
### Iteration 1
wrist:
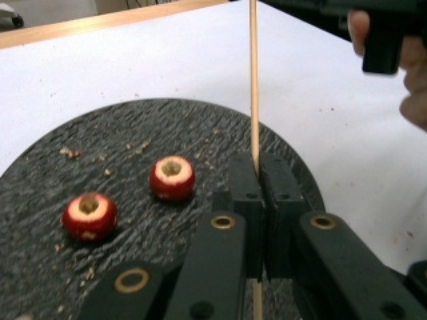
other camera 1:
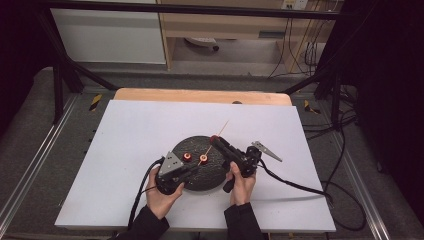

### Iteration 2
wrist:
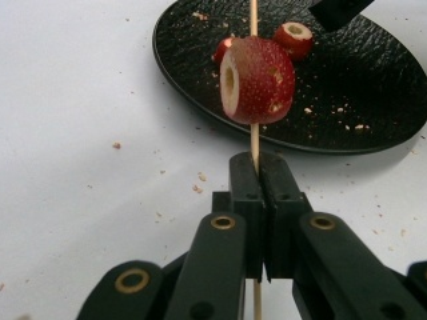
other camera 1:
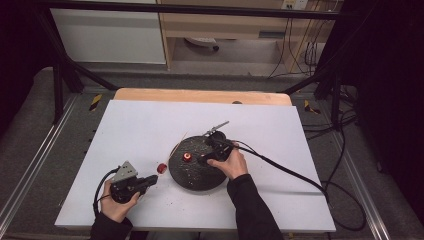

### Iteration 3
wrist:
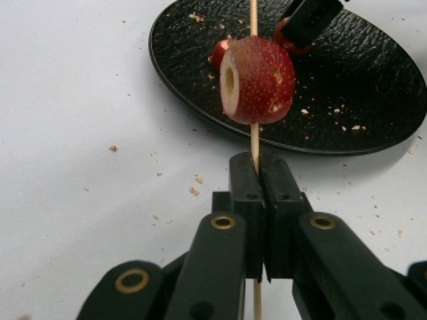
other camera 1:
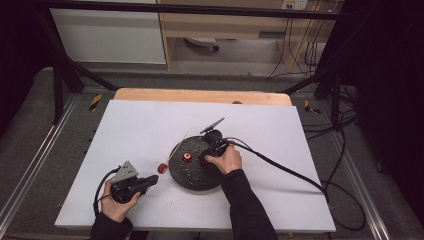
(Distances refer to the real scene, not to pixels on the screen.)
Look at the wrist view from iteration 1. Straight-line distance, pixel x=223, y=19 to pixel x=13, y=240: 16.7 inches.
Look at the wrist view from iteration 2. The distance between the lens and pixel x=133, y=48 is 9.1 inches.
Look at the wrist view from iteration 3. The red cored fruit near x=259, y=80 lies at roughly 3.0 inches from the camera.
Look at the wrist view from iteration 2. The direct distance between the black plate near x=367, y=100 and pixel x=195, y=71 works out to 4.9 inches.
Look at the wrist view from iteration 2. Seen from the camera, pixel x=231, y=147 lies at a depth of 7.1 inches.
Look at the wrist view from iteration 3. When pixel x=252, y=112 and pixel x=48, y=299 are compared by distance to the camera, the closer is pixel x=252, y=112.
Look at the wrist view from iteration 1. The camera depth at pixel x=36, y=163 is 7.9 inches.
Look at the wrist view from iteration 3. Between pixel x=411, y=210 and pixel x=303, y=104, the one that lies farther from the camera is pixel x=303, y=104.
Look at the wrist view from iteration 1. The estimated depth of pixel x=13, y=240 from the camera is 6.4 inches.
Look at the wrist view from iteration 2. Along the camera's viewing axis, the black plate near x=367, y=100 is 8.1 inches out.
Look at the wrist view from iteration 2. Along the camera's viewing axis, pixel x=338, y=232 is 2.6 inches out.
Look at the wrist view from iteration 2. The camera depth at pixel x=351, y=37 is 10.0 inches.
